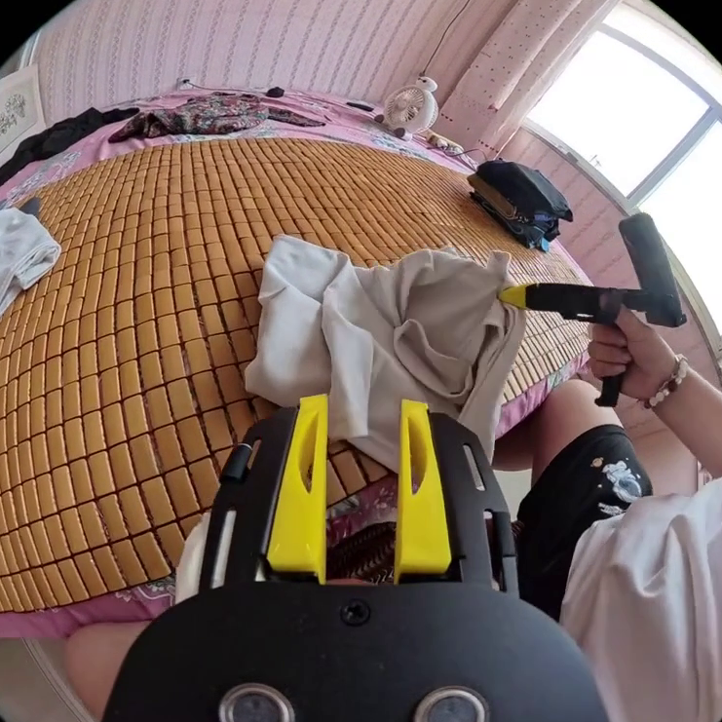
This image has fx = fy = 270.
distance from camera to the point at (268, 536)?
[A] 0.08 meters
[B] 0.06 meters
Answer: B
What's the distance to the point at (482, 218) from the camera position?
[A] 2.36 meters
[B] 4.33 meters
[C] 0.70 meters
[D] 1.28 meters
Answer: C
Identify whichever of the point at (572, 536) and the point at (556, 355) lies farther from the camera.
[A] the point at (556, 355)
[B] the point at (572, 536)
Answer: A
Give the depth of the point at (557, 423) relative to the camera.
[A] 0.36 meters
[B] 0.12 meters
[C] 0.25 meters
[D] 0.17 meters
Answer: A
